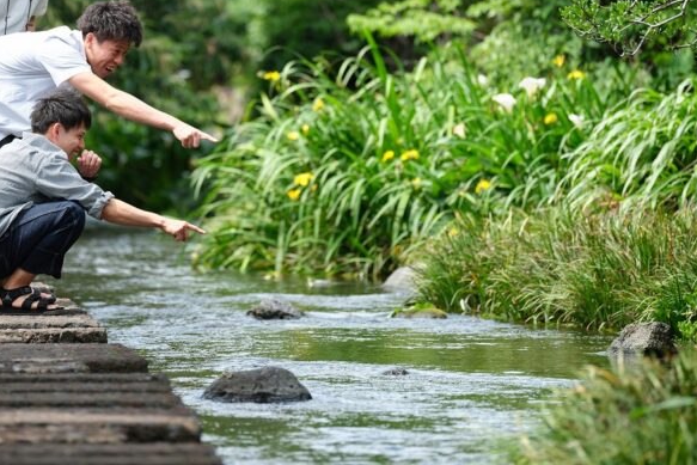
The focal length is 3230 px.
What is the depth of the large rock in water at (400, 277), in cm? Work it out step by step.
Edge pixels: (382, 284), (417, 284)
True size ≈ 22.7 cm
Apparent size = 417 - 382 = 35 px
Depth = focal length · true size / apparent size = 3230 · 22.7 / 35 = 2094.9 cm
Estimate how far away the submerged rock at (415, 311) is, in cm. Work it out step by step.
Edge pixels: (391, 312), (447, 314)
True size ≈ 31.4 cm
Apparent size = √((447 - 391)² + (314 - 312)²) = 56 px
Depth = focal length · true size / apparent size = 3230 · 31.4 / 56 = 1811.1 cm
